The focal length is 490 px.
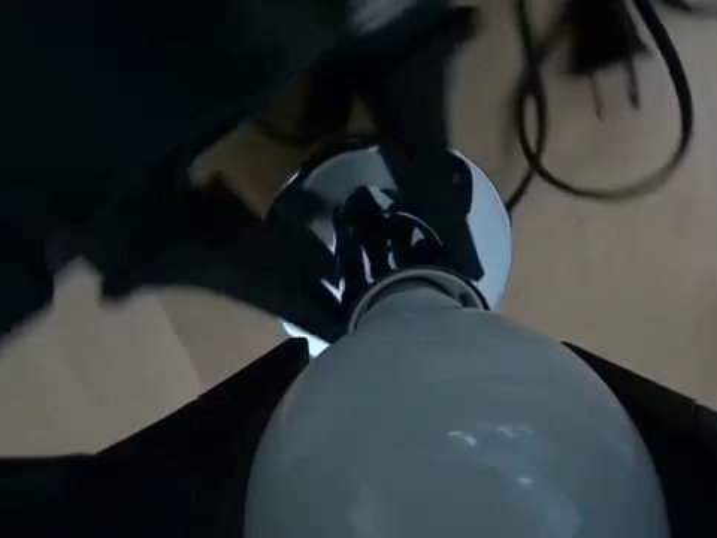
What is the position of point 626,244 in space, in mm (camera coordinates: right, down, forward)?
(123, -11, 215)

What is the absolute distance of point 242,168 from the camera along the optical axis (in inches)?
7.34

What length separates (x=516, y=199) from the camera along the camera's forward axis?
202mm

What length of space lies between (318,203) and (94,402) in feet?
0.433

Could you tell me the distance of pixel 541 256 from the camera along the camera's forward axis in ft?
0.697

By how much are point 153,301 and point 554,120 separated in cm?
17.9

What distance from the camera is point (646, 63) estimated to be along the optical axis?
0.188 m

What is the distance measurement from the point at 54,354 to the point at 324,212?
128mm

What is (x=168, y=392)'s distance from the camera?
0.707 feet

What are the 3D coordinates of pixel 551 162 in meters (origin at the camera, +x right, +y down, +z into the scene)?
(0.081, -0.045, 0.198)

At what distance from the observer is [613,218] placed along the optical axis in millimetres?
210

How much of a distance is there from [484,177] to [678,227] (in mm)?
100

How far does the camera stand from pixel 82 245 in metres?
0.098

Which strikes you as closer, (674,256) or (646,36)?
(646,36)

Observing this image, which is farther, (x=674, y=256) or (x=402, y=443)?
(x=674, y=256)

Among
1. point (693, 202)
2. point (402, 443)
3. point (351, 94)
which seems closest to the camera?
point (402, 443)

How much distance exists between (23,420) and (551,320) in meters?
0.238

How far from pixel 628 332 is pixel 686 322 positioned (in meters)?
0.032

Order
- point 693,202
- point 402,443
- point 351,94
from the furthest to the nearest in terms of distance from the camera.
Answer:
point 693,202
point 351,94
point 402,443

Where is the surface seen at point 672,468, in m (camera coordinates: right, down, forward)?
(0.045, 0.029, 0.067)

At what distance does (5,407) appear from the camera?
0.210 meters

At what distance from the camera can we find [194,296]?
202 millimetres

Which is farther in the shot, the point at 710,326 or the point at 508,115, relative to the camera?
the point at 710,326
